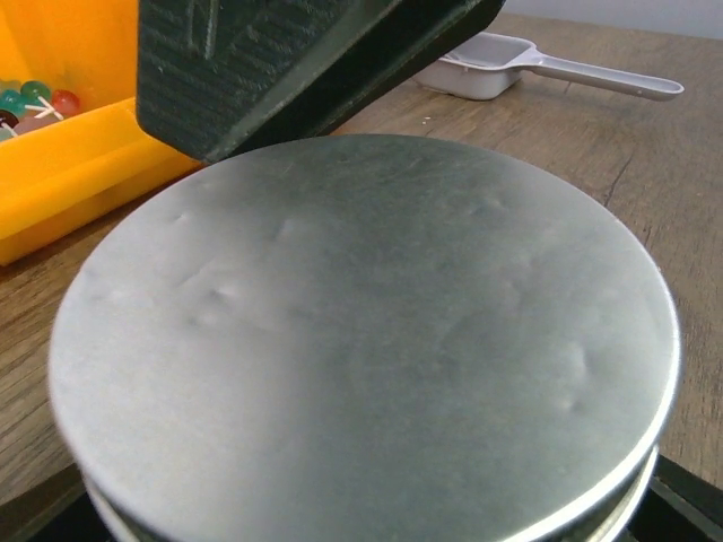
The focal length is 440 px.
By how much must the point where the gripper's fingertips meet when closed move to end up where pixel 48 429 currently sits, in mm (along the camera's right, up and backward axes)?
(-87, -7, -23)

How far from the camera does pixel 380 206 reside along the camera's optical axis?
0.072 metres

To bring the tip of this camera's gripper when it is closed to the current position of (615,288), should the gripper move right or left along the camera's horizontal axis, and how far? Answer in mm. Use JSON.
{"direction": "right", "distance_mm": 31}

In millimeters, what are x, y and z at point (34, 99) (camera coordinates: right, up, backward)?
(-197, 104, -260)

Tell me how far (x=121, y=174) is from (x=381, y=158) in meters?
0.130

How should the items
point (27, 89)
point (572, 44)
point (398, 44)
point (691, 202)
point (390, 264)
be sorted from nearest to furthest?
1. point (390, 264)
2. point (398, 44)
3. point (691, 202)
4. point (27, 89)
5. point (572, 44)

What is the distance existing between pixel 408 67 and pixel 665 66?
15.03 inches

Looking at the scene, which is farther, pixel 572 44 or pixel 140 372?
pixel 572 44

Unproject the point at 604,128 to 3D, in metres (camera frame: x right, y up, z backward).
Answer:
(0.148, 0.091, -0.271)

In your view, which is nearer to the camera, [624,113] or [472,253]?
[472,253]

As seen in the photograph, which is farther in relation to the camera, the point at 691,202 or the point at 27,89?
the point at 27,89

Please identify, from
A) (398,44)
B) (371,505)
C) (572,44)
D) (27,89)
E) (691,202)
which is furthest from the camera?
(572,44)

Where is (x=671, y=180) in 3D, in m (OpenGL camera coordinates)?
(0.155, 0.048, -0.223)

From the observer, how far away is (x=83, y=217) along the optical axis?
0.180 meters

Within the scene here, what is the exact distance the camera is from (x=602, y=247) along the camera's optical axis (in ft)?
0.205

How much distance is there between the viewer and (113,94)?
235 mm

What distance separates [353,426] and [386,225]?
34mm

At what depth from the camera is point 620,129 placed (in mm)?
270

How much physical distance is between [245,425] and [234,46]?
57 millimetres

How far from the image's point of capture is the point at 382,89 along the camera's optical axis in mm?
99

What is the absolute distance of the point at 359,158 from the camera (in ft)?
0.274

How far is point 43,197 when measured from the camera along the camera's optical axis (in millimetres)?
147

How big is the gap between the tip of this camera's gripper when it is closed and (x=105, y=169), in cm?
13.9

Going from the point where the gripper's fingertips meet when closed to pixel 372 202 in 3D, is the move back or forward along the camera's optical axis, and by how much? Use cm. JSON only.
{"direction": "back", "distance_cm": 2.2}

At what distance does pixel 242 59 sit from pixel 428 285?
46 mm

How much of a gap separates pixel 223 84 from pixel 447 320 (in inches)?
2.01

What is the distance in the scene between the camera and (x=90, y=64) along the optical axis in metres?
0.232
